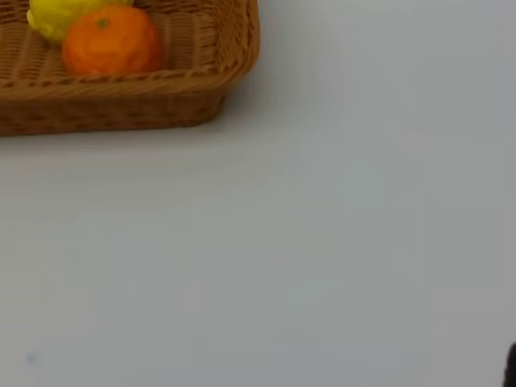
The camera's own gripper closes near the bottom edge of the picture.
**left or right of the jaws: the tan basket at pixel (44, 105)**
left

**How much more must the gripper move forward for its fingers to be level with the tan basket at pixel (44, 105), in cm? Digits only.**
42.0

